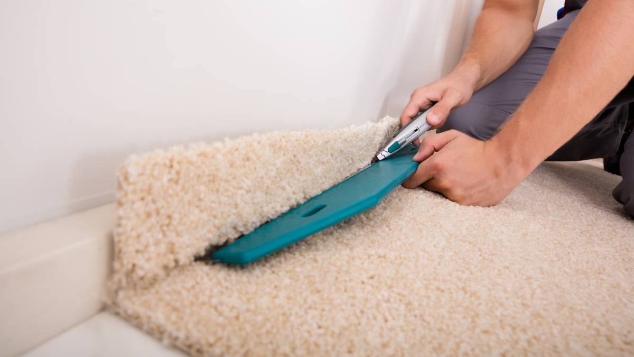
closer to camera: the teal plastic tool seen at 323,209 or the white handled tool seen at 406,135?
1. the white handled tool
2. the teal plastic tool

2.

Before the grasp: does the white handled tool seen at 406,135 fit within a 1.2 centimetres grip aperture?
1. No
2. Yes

1.

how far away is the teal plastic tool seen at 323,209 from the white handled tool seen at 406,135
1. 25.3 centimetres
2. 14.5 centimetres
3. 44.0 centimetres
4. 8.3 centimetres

1.

